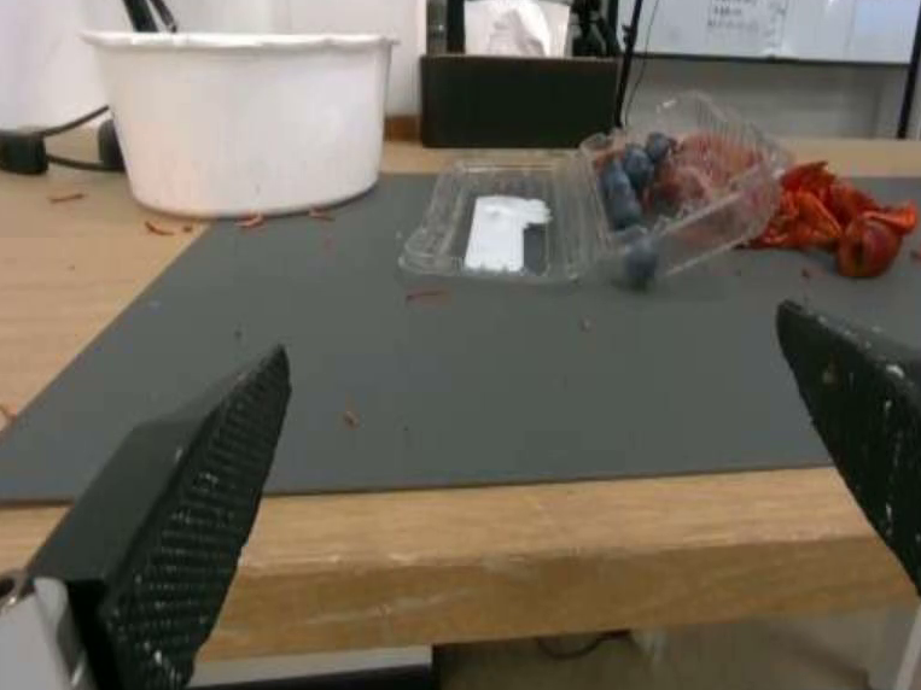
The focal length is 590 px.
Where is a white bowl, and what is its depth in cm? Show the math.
Location: (237, 124)
Endpoints: (116, 123), (383, 127)
Size in pixels = √((383 - 116)² + (127 - 123)²) = 267 px
Physical size ≈ 18.5 cm
Depth = focal length × physical size / size in pixels = 590 × 18.5 / 267 = 40.9 cm
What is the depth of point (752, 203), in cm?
29.3
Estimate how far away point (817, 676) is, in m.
1.089
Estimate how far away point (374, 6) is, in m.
0.699
